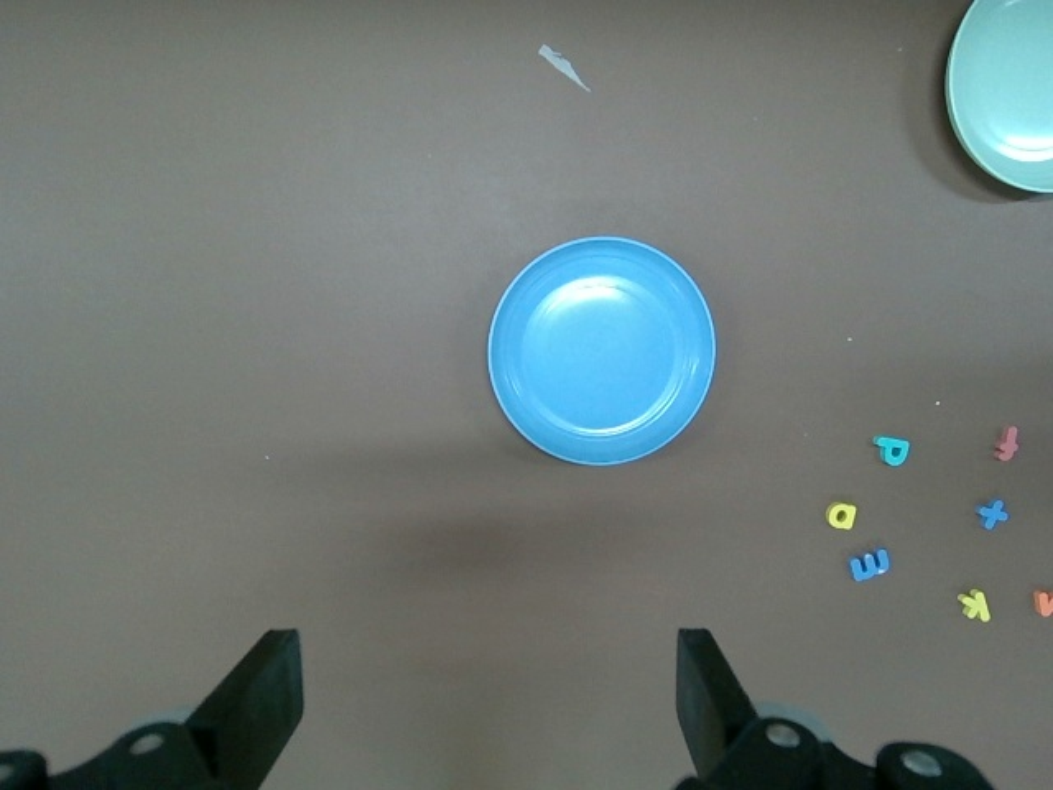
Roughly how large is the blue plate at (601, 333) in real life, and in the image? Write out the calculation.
True span: about 19.7 cm
Edges: (602, 237), (602, 464)
Span in pixels = 464 - 237 = 227 px
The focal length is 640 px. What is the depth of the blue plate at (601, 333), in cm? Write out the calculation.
Distance from the camera = focal length * true span / span in pixels = 640 * 19.7 / 227 = 55.5 cm
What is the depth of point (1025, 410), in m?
0.601
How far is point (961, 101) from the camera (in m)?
0.553
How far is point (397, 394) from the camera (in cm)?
57.1
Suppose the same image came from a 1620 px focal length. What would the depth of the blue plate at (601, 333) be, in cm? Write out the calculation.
Distance from the camera = focal length * true span / span in pixels = 1620 * 19.7 / 227 = 140.6 cm
